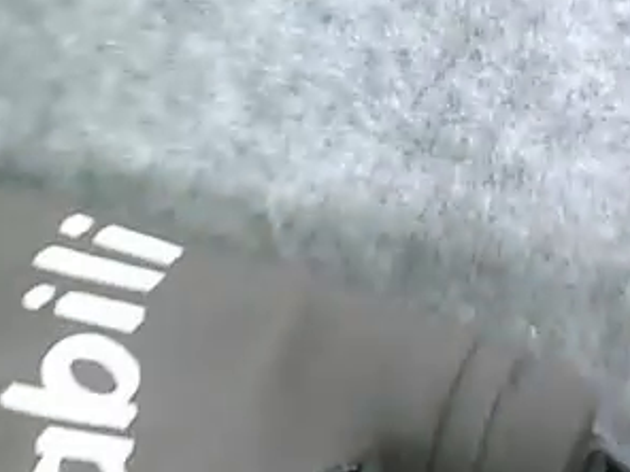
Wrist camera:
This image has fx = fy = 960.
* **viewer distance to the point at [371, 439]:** 0.145 m.
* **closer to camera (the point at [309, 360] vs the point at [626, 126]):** The point at [309, 360].
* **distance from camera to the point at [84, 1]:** 0.181 m.
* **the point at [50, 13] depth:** 0.181 m.
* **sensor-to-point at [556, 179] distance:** 0.174 m.
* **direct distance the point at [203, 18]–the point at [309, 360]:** 0.069 m.
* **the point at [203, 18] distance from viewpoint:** 0.180 m.
